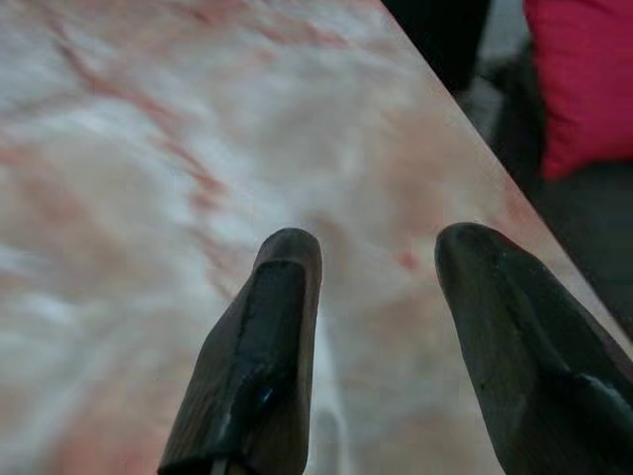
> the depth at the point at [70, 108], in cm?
In camera coordinates, the point at [70, 108] has a depth of 35.7 centimetres.
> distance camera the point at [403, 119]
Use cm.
The z-distance from the camera to the point at [403, 119] is 30.9 centimetres.
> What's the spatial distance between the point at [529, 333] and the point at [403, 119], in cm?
The point at [529, 333] and the point at [403, 119] are 27.3 centimetres apart.
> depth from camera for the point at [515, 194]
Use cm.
Relative to the camera, the point at [515, 194] sits at a depth of 25.2 centimetres.
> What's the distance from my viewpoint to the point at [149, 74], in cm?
In camera coordinates, the point at [149, 74] has a depth of 38.7 centimetres.
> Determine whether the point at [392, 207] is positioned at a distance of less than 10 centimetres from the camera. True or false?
false
